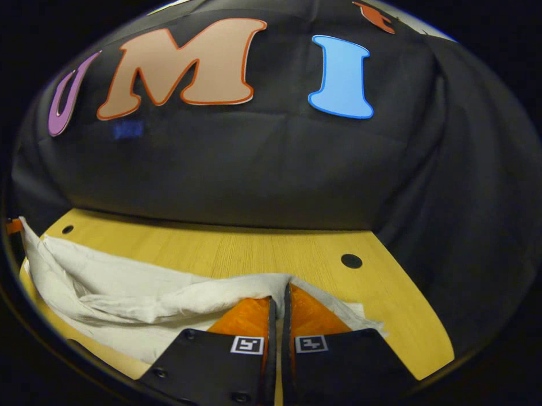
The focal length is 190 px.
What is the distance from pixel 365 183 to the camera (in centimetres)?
44.0

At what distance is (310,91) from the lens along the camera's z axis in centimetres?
32.6

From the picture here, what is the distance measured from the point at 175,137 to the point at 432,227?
2.810 feet

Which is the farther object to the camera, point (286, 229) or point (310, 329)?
point (286, 229)

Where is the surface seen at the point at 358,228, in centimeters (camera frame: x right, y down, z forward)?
(27.3, 9.0, 52.3)

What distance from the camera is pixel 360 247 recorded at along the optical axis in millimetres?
435

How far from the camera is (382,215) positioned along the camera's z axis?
0.513 m

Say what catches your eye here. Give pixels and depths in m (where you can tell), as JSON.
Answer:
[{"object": "trousers", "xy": [140, 301]}, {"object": "black cloth wall", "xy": [266, 169], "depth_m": 0.393}]

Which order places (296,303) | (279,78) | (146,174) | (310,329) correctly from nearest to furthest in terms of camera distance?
(310,329), (296,303), (279,78), (146,174)

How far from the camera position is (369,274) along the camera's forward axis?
0.340 metres

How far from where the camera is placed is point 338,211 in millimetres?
472

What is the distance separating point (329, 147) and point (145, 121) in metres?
0.426

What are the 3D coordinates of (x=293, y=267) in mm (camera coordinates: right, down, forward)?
(46, 151, 360)

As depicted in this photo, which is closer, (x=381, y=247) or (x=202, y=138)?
(x=202, y=138)

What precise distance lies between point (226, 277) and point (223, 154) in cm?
28.0

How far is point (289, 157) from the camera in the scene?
38.6 cm

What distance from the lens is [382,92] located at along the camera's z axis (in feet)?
1.108

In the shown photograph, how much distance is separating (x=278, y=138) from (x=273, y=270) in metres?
0.310
